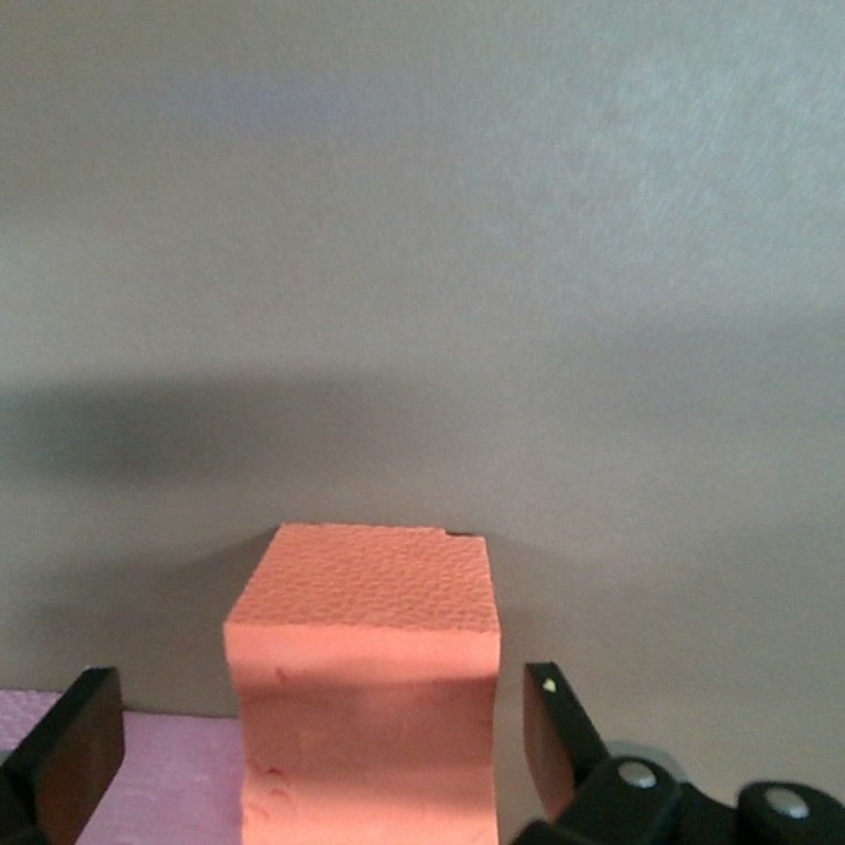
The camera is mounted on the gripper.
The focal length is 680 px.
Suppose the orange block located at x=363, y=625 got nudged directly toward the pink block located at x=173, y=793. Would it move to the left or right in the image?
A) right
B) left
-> B) left
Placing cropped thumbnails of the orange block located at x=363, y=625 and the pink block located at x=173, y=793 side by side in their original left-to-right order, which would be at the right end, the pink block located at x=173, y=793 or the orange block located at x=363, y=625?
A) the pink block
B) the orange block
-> B) the orange block
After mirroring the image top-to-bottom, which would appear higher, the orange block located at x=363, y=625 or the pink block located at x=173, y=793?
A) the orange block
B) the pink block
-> B) the pink block
